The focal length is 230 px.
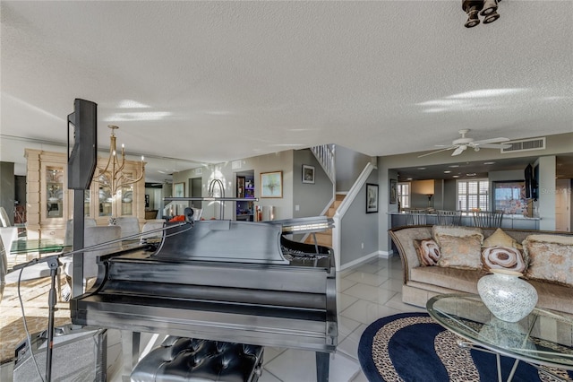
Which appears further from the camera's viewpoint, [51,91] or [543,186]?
[543,186]

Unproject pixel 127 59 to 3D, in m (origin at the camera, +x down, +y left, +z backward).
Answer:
(-0.93, 1.13, -1.65)

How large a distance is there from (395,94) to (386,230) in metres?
4.10

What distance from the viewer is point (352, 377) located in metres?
1.81

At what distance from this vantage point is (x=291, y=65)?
1.74 metres

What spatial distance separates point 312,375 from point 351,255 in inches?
120

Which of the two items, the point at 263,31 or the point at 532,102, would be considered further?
the point at 532,102

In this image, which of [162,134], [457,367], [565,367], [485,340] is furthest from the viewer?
[162,134]

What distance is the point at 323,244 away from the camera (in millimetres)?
4781

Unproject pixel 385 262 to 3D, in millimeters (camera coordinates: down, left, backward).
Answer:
(1548, -2152, -5062)

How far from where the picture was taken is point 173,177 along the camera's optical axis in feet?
28.0

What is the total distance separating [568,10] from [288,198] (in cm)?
419

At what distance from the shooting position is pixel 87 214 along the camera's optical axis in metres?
4.77

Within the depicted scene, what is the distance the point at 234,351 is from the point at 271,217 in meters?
3.82

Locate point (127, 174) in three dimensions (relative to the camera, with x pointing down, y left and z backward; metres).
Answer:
(-0.38, 3.65, -5.35)

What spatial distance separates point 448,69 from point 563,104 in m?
1.77

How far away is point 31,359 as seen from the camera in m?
1.41

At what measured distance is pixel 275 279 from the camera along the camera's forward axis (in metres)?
1.51

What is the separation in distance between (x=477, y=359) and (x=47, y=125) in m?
5.52

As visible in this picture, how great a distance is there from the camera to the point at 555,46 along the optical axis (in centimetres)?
149

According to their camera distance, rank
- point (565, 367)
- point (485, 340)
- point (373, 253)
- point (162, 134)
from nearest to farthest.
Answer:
point (565, 367) → point (485, 340) → point (162, 134) → point (373, 253)

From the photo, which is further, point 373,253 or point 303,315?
point 373,253

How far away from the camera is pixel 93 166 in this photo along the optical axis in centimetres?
158
